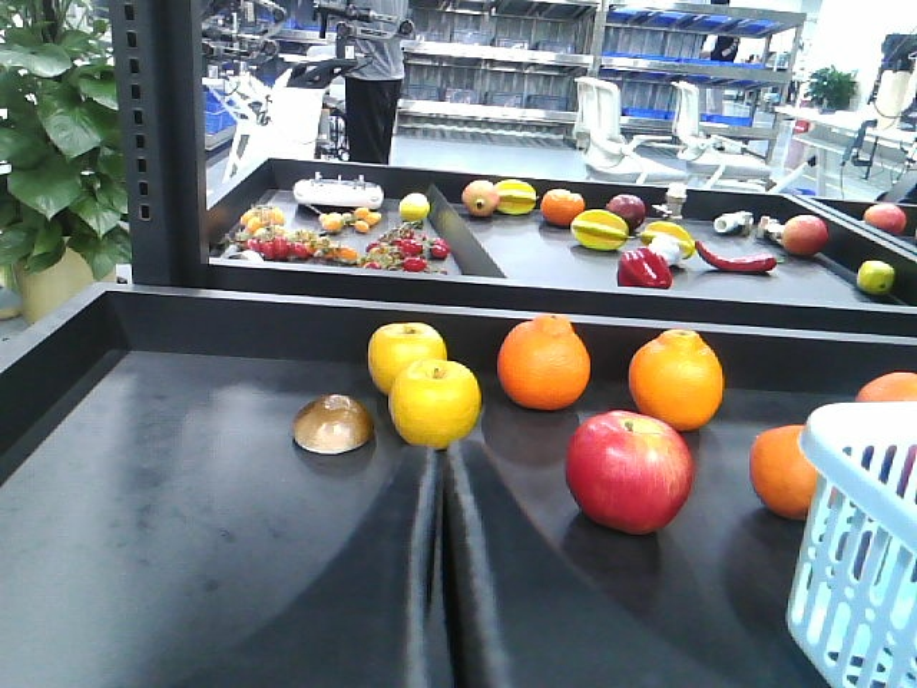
Query: Given the dark red apple seen at (804, 237) and the yellow round fruit seen at (434, 400), return the one closer to the camera.
Result: the yellow round fruit
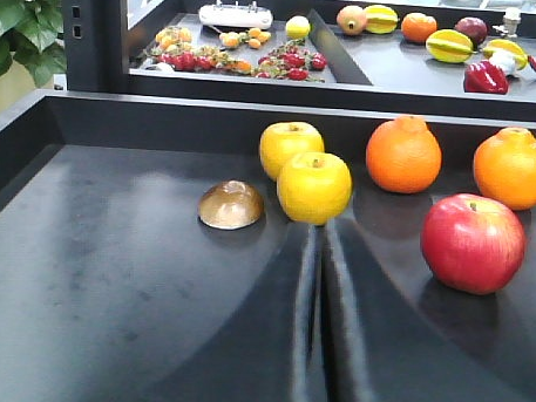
Query: Given the yellow round fruit seen at (314, 181) and the plain maroon apple seen at (473, 242), return the one closer to the camera.
Result: the plain maroon apple
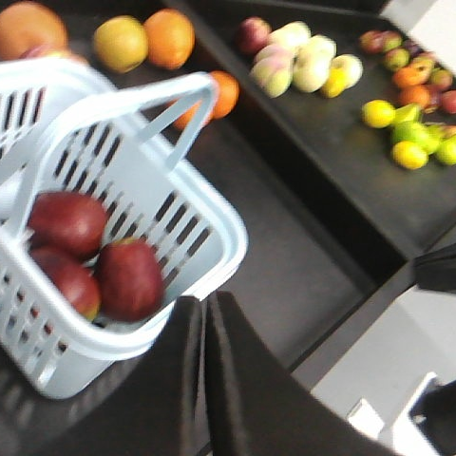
Query: Given the yellow round fruit seen at (119, 40) and the basket seen at (8, 132), return the one closer to the camera.
Result: the basket
